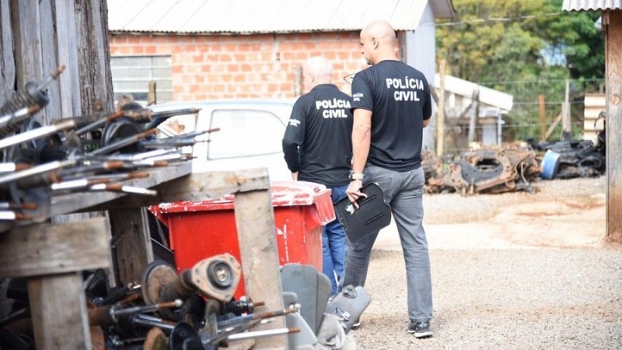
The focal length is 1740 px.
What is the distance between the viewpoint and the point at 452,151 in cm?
4392

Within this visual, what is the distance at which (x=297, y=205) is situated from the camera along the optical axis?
37.3 feet

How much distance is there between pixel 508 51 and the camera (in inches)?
2745

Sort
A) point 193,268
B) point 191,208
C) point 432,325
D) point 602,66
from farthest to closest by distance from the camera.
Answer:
point 602,66 → point 432,325 → point 191,208 → point 193,268

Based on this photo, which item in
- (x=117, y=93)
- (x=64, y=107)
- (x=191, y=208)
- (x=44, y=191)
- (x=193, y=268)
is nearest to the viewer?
(x=44, y=191)

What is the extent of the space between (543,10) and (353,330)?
60041mm

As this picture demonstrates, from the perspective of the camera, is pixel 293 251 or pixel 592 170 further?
pixel 592 170

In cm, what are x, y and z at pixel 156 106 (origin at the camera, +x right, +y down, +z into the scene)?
(-160, -71, 1811)

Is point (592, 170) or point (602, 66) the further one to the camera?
point (602, 66)

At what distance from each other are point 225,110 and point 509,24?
53.5 meters

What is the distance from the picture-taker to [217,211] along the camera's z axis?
11.0m

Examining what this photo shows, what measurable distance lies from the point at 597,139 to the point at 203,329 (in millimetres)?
30922

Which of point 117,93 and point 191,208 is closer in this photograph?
point 191,208

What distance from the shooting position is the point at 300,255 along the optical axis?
11466 millimetres

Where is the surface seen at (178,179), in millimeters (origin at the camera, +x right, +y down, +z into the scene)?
(-569, 18, 7494)

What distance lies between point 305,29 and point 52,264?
27.3m

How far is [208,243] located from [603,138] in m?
25.5

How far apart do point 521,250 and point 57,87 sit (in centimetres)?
1184

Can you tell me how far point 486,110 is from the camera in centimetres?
5804

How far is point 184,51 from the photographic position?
3421 centimetres

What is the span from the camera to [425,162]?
3399 cm

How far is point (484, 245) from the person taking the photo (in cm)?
2159

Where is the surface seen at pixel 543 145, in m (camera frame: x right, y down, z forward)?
(5.37, -0.67, 40.21)
